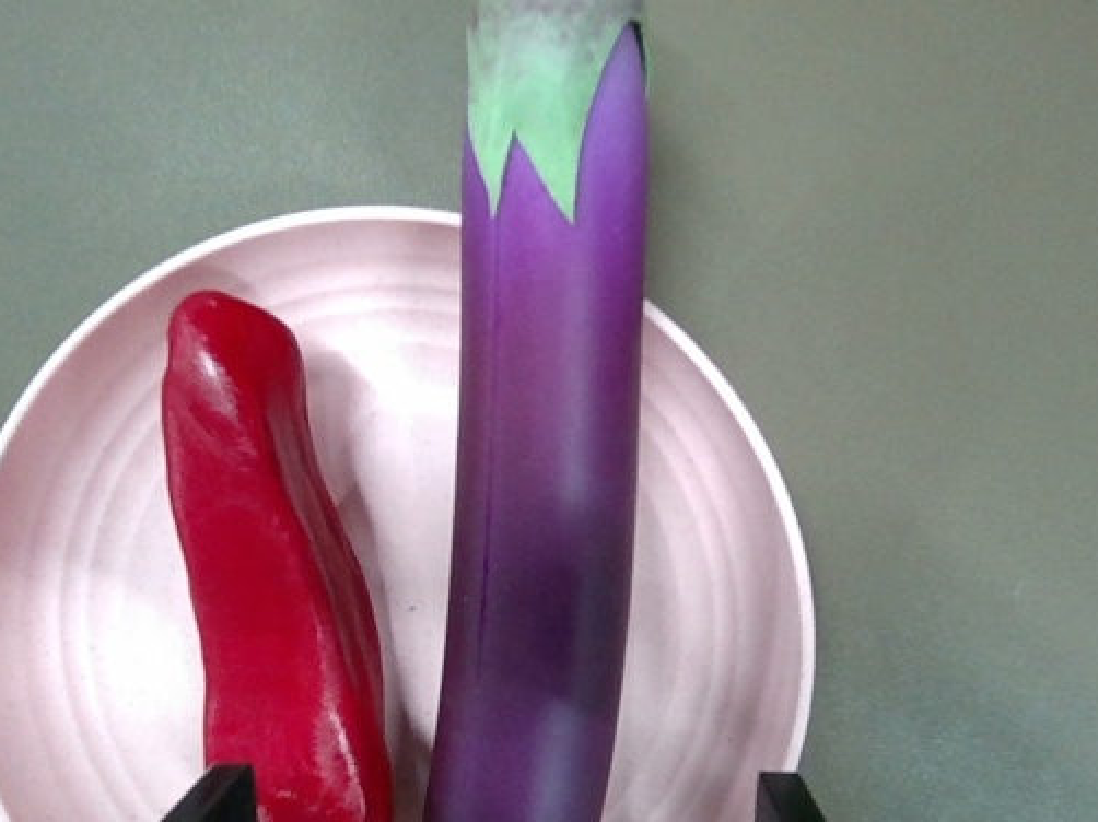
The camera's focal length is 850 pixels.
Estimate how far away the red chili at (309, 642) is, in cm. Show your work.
True span ≈ 3.9 cm
Endpoints: (202, 658), (380, 633)
Span in pixels = √((380 − 202)² + (658 − 633)²) = 180 px
Distance = focal length × true span ÷ span in pixels = 850 × 3.9 ÷ 180 = 18.4 cm
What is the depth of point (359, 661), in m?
0.191
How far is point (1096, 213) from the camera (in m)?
0.209
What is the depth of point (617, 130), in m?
0.146
